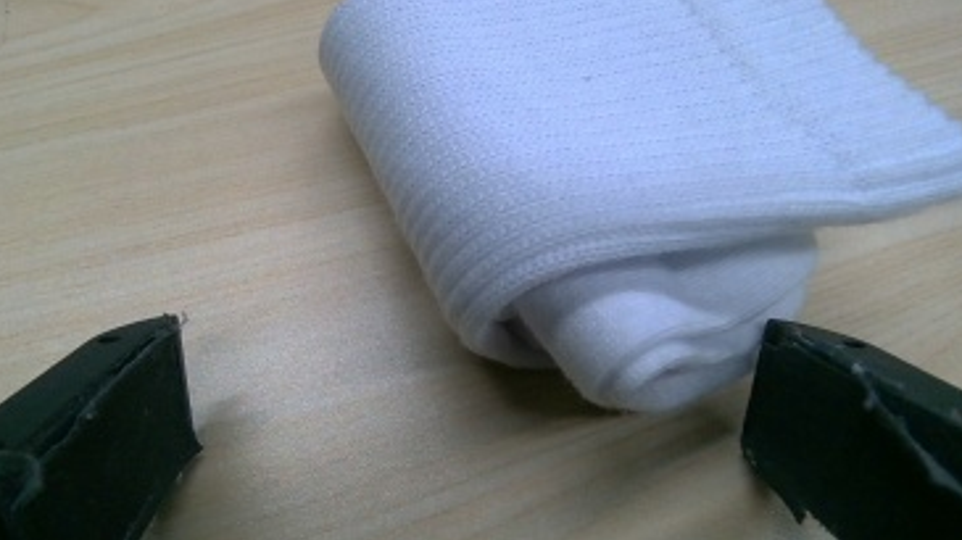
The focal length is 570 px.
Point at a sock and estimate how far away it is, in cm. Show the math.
Location: (636, 177)
Edge pixels: (391, 204), (931, 204)
Span in pixels = 931 - 391 = 540 px
Real span ≈ 7.5 cm
Distance = focal length · real span / span in pixels = 570 · 7.5 / 540 = 7.9 cm
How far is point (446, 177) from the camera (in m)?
0.08
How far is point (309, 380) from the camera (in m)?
0.10
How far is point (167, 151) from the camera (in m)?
0.13
